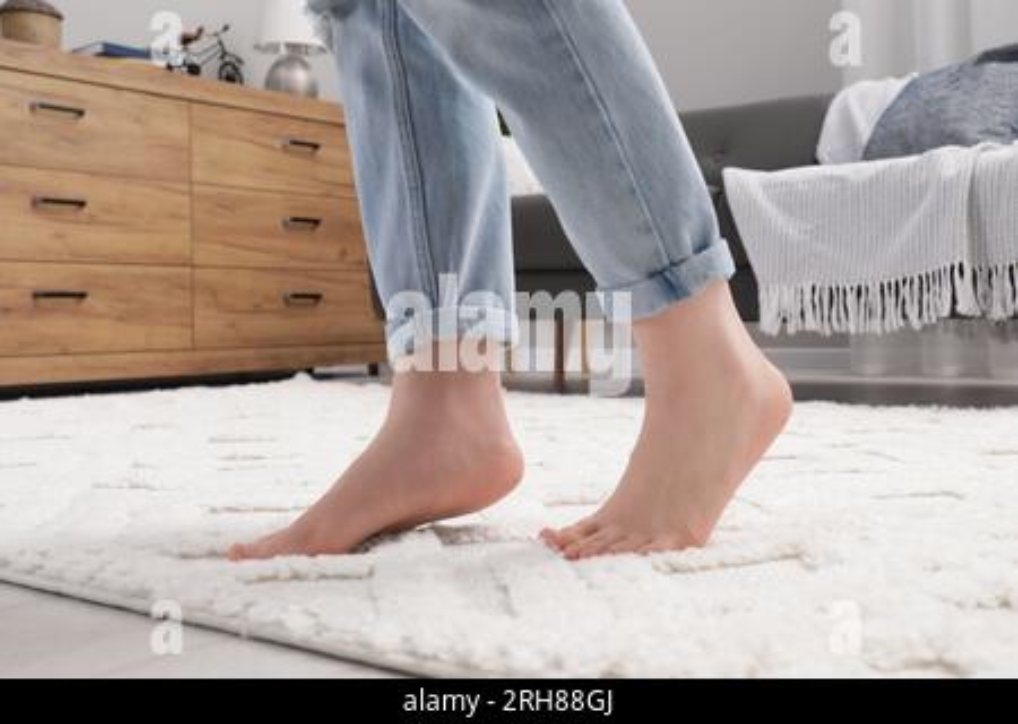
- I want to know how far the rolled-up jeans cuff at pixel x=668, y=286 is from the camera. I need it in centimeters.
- 120.9 centimeters
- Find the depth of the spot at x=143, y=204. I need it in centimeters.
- 346.1 centimeters
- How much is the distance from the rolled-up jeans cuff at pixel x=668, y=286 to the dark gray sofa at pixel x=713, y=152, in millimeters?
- 2502 millimeters
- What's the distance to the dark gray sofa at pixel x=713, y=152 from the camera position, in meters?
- 3.656 meters
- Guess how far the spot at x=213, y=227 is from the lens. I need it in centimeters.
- 362.5 centimeters
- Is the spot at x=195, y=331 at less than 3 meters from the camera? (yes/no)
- no
